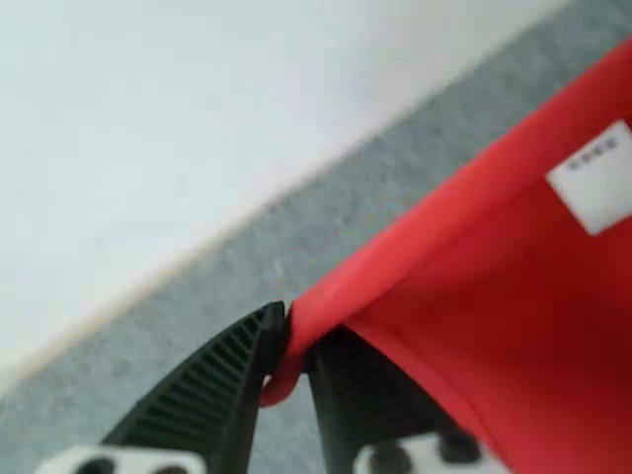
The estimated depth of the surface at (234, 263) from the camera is 14 inches.
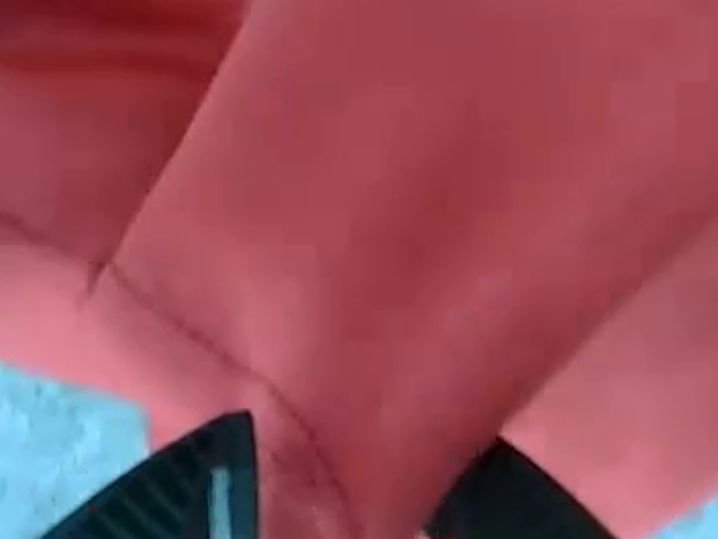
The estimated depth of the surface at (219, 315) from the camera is 6 inches.
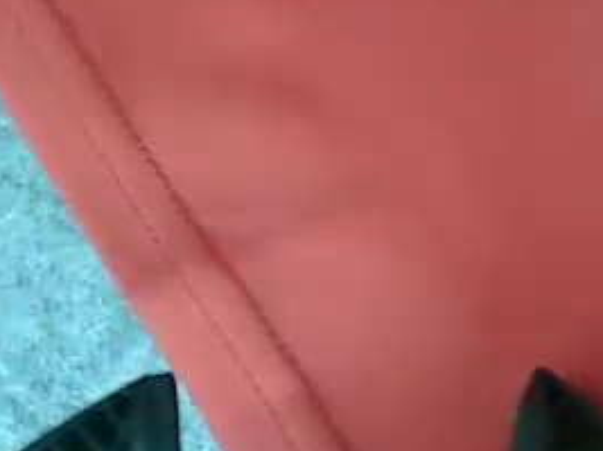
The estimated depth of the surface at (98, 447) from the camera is 4 inches.
